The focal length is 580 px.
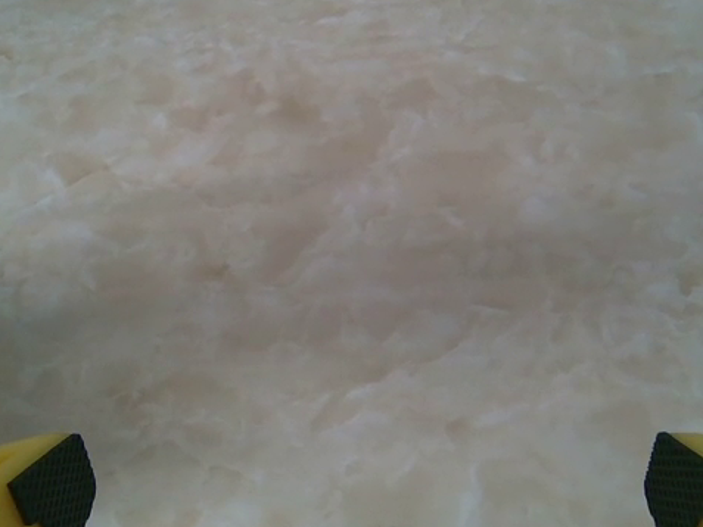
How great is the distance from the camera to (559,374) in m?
0.301

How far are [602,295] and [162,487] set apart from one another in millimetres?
257

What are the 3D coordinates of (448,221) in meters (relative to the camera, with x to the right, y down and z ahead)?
(0.059, -0.026, 0.352)

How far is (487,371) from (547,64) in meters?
0.226

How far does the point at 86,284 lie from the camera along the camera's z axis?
371 mm

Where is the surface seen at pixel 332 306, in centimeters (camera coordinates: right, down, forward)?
(-1.1, 2.5, 33.8)

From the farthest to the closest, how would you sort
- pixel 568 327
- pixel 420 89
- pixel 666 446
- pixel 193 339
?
pixel 420 89 > pixel 193 339 > pixel 568 327 > pixel 666 446

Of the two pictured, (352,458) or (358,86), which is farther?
(358,86)

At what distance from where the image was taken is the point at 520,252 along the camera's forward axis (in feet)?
1.101

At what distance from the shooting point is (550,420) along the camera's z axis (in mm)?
292

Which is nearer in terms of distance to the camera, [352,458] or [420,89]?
[352,458]

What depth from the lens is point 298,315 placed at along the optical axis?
33.9 cm

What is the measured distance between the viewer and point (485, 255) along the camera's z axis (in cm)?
33.8

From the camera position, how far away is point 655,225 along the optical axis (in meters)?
0.330

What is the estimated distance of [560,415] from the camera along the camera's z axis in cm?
29.2

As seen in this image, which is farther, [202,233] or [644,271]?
[202,233]

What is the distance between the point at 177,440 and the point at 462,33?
1.104 ft

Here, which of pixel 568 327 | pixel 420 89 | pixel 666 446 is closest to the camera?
pixel 666 446

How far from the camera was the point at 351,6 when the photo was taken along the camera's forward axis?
0.452 m

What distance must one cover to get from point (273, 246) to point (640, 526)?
24.5 cm

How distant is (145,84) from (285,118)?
0.405ft

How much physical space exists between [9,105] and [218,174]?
203 millimetres

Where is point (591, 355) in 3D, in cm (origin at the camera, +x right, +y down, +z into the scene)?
(12.7, 4.8, 30.3)
